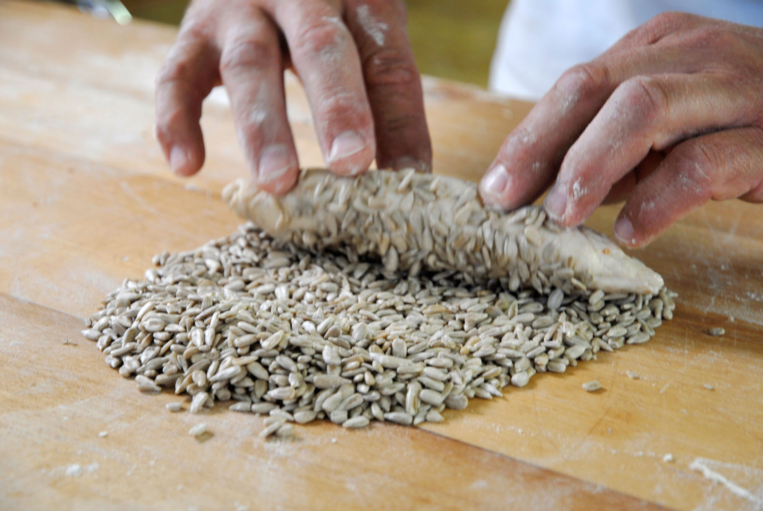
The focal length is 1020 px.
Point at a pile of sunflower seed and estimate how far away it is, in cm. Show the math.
Pixel: (348, 333)
Opposite edges: (87, 328), (646, 338)
Size in the image = √((646 − 87)² + (338 − 328)²) = 559 px
True size ≈ 19.5 cm
Distance from the camera = focal length × true size / size in the image = 1020 × 19.5 / 559 = 35.6 cm
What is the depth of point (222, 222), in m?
0.439
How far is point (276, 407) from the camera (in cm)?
33.1
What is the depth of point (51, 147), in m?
0.488
